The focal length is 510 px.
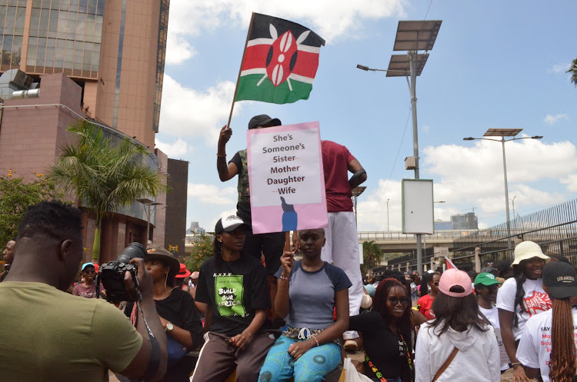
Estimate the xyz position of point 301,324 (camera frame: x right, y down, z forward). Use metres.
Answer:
(0.10, 1.05, 4.00)

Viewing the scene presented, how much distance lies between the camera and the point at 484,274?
6.28 meters

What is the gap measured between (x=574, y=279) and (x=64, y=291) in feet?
11.7

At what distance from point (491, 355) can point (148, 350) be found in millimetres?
2600

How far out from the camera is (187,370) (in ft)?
14.4

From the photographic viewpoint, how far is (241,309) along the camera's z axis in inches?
163

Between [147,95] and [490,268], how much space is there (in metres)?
47.8

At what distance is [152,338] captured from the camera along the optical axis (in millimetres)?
2205

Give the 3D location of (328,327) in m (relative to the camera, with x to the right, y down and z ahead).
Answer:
(0.30, 1.05, 3.91)

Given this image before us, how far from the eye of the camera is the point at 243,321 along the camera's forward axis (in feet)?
13.5

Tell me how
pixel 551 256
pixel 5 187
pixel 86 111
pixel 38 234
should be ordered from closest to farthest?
pixel 38 234 → pixel 551 256 → pixel 5 187 → pixel 86 111

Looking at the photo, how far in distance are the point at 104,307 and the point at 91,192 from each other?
1842 centimetres

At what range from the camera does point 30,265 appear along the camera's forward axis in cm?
201

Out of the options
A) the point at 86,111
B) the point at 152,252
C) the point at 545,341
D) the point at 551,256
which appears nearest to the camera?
the point at 545,341

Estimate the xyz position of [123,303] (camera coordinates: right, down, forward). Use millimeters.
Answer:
(-1599, 1096, 4941)

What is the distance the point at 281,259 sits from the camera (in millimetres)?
3936

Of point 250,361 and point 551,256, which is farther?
point 551,256

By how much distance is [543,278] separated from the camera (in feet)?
13.2

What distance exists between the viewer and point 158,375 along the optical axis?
222cm

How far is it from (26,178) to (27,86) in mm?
10684

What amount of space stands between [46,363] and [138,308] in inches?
22.1

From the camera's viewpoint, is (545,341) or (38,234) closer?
(38,234)

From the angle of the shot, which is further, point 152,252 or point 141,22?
point 141,22
